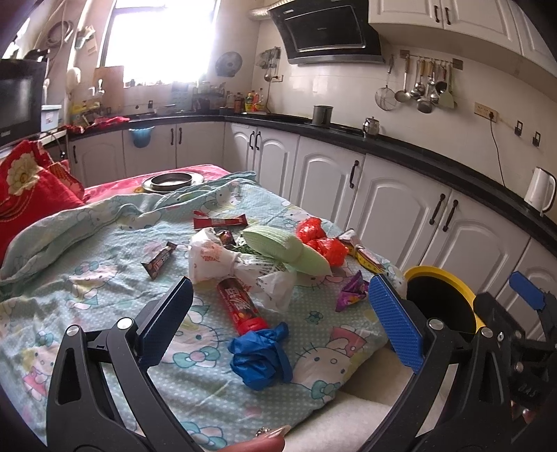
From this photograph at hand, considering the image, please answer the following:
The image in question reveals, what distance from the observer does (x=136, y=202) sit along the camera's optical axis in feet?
1.35

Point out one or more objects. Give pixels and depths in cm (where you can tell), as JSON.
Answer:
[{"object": "brown candy bar", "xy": [159, 260], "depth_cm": 29.1}, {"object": "red pillow", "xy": [31, 195]}, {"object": "red tube wrapper", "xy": [240, 306], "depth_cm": 23.5}, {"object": "crumpled blue glove", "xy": [259, 355], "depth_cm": 17.5}, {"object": "bin", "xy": [439, 271], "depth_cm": 45.1}, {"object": "white paper bag", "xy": [216, 257], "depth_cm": 25.9}]

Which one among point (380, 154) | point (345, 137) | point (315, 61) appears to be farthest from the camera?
point (315, 61)

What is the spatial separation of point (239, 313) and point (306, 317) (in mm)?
91

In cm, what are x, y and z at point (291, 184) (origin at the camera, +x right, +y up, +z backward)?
(7.6, 21.3, -122.4)

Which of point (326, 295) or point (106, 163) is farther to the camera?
point (106, 163)

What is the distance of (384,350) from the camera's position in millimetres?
292

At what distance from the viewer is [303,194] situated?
1170 millimetres

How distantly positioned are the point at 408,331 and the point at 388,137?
145.2cm

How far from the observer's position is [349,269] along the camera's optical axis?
366 mm

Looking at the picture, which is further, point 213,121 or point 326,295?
point 213,121

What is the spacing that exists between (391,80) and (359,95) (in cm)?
27.6

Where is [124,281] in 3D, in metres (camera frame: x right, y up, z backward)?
(-0.229, -0.090, -0.250)

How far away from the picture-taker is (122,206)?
375 millimetres

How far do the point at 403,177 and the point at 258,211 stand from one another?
599mm

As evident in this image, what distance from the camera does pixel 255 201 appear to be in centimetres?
54.8

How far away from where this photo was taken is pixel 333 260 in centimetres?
32.5

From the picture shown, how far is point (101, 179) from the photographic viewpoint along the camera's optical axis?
111.2cm
